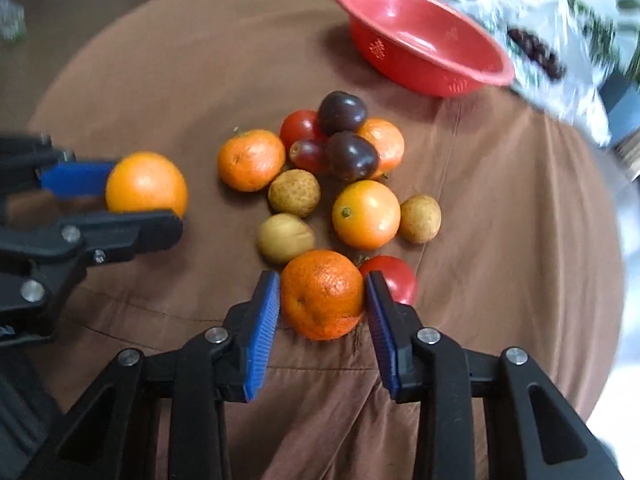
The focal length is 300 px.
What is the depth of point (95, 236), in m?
0.086
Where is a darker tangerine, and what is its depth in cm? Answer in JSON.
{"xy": [322, 294], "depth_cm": 11.4}
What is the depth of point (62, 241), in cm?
7.2
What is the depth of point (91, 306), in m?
0.119
